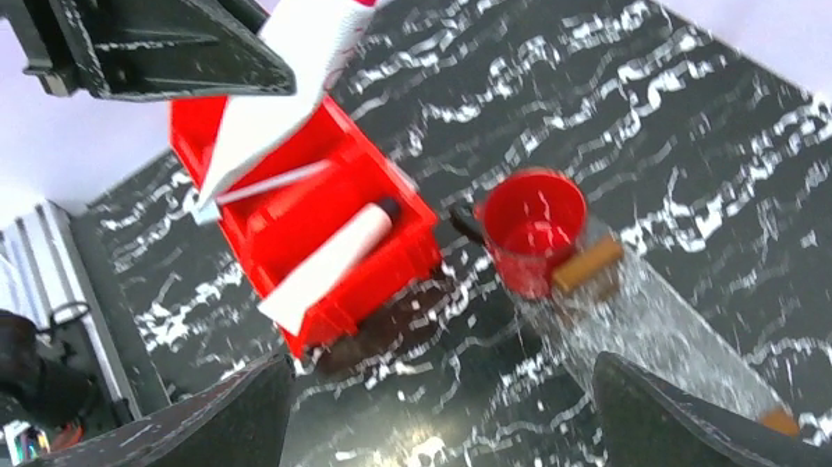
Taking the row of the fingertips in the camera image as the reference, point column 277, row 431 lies below it.
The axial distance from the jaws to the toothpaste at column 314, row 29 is 16 centimeters.
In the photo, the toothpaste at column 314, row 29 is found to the left of the gripper.
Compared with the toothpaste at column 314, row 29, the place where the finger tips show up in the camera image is lower.
